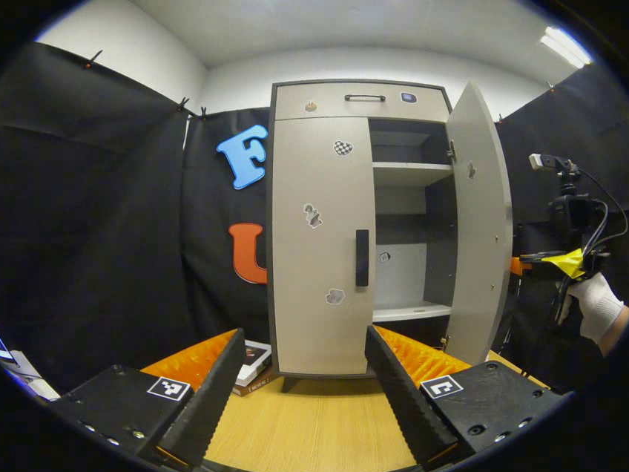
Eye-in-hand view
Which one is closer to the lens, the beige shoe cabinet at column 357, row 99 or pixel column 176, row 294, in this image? the beige shoe cabinet at column 357, row 99
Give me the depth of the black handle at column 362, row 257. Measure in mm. 541mm
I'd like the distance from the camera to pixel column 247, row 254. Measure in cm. 100.3cm
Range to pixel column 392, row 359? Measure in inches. 4.2in
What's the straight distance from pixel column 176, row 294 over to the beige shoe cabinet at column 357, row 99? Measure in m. 1.093m
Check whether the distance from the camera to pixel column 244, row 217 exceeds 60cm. yes
